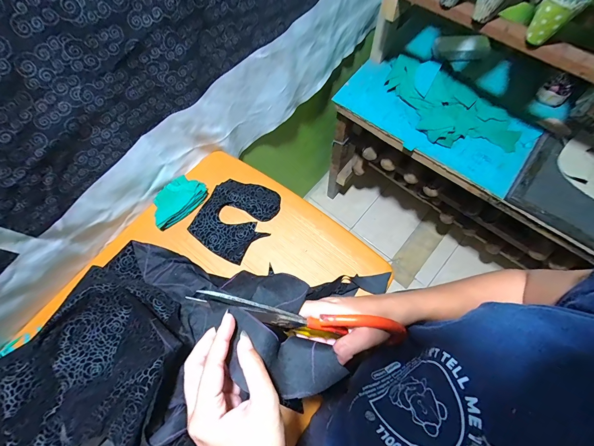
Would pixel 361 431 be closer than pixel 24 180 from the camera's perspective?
Yes

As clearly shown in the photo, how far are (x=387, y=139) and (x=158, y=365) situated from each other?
727 mm

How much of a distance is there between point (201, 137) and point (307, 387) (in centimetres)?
49.3

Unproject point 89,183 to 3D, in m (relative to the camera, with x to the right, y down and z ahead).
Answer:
(-0.325, -0.062, 0.460)

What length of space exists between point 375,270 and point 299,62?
0.475m

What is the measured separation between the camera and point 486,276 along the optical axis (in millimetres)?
359

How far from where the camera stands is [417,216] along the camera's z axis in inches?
52.53

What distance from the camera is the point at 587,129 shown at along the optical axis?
2.505 feet

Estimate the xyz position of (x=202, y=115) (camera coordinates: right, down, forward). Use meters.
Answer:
(-0.177, -0.202, 0.552)

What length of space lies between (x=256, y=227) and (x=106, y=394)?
33.9 centimetres

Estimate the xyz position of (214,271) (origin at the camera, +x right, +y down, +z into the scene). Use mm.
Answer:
(-154, 92, 550)

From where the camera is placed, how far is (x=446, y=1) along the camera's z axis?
53.6 cm

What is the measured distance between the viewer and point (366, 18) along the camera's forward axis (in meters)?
0.774

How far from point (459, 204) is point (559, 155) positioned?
26.4 cm

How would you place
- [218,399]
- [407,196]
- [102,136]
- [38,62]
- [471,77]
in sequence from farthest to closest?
1. [407,196]
2. [471,77]
3. [102,136]
4. [38,62]
5. [218,399]

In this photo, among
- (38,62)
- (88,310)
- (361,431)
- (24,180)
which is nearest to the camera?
(361,431)

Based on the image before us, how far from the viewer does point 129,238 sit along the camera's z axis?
22.65 inches

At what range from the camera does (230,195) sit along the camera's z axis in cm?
59.4

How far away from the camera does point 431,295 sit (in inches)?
12.83

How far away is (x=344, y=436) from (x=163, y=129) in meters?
0.521

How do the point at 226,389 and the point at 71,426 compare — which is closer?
the point at 226,389

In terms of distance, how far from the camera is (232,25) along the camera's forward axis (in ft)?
1.550

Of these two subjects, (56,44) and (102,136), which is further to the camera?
(102,136)
